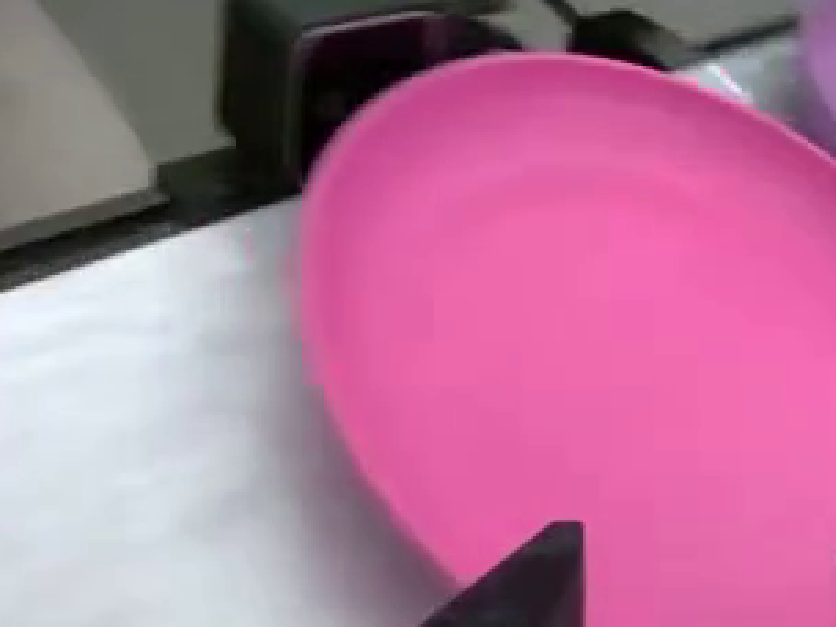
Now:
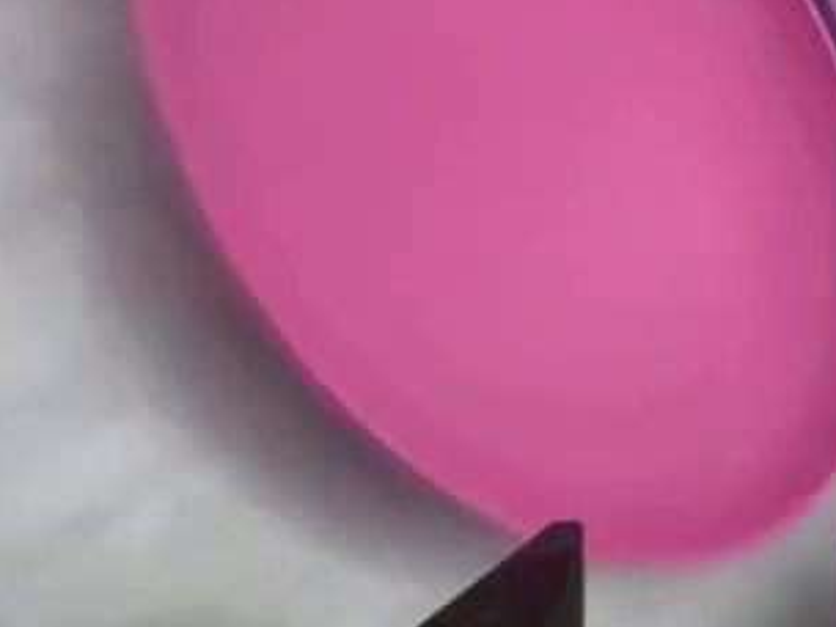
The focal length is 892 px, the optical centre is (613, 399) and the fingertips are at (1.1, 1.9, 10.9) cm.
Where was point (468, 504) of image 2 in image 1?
out of view
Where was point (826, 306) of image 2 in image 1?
out of view
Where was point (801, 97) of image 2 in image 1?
out of view
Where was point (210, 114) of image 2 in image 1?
[374, 402]
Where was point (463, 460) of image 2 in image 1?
out of view
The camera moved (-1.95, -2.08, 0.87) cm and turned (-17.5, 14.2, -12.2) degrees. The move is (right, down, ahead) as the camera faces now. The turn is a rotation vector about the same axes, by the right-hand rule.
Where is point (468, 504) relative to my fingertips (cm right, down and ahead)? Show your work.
Same point in image 1: out of view, so can't triangulate
Estimated depth ≈ 16.8 cm
Right of the camera = (x − centre x) × depth / focal length = (468 − 613) × 16.8 / 892 = -2.7 cm
Down from the camera = (y − centre y) × depth / focal length = (504 − 399) × 16.8 / 892 = 2.0 cm
From the fingertips = (right, down, depth) − fingertips = (-2.7, 2.0, 16.8) − (1.1, 1.9, 10.9) = (-3.8, 0.1, 5.9) cm
Is that point where the fingertips would close? no
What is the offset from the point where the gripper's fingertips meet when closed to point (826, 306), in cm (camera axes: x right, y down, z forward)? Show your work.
Same point in image 1: out of view, so can't triangulate
Estimated depth ≈ 25.1 cm
Right of the camera = (x − centre x) × depth / focal length = (826 − 613) × 25.1 / 892 = 6.0 cm
Down from the camera = (y − centre y) × depth / focal length = (306 − 399) × 25.1 / 892 = -2.6 cm
From the fingertips = (right, down, depth) − fingertips = (6.0, -2.6, 25.1) − (1.1, 1.9, 10.9) = (4.9, -4.5, 14.2) cm
Is that point where the fingertips would close? no
